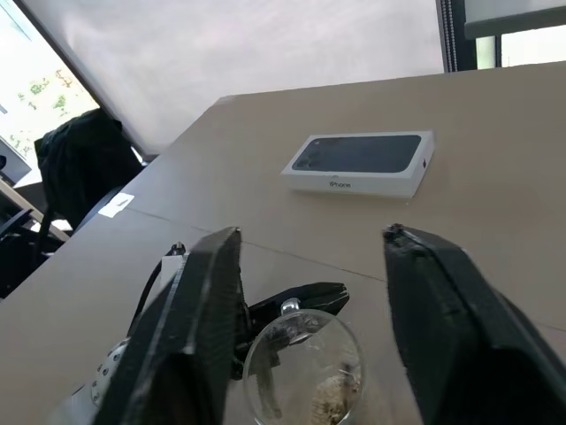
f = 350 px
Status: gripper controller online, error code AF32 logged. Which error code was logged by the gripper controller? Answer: The logged error code is AF32.
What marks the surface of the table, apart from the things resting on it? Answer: Thin dark seam lines run across the plain tabletop.
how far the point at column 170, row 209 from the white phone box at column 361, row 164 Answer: Approximately 36.0 cm
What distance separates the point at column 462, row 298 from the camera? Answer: Approximately 6.3 cm
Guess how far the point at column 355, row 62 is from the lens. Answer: Approximately 87.1 cm
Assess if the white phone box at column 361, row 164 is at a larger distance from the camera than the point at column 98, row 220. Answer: No
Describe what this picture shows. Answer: A wrist or gripper camera looks between two dark fingers at a tan table with a white phone box on it, while another black gripper is near a clear round container with some light brown material in it.
